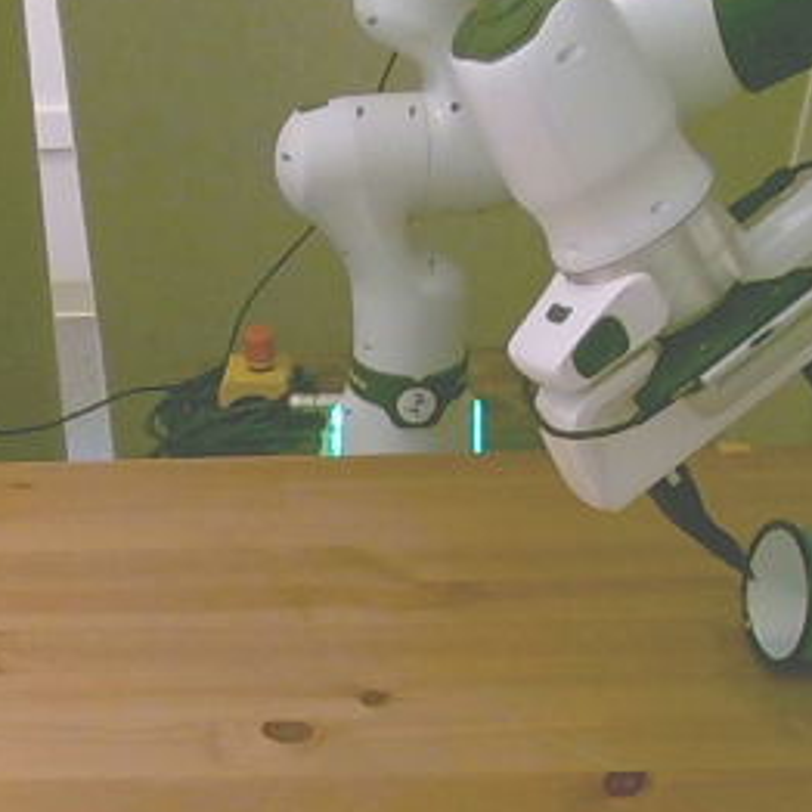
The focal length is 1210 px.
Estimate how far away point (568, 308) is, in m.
0.632
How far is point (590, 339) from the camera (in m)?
0.609
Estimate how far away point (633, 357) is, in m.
0.621
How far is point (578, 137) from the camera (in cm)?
56.5
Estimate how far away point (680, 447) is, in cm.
65.5
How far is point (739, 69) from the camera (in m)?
0.606
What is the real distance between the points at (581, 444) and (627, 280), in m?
0.087
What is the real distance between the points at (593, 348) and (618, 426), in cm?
5.4
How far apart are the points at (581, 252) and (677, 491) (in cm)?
15.2
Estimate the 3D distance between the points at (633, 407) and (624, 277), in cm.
7.7
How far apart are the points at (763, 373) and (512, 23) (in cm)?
23.4
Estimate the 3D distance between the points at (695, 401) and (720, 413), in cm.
1.7
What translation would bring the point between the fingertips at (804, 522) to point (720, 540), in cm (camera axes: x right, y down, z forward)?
-5.6, 1.1, -1.9
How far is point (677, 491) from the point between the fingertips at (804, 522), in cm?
9.5
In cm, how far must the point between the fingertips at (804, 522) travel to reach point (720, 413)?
10.6
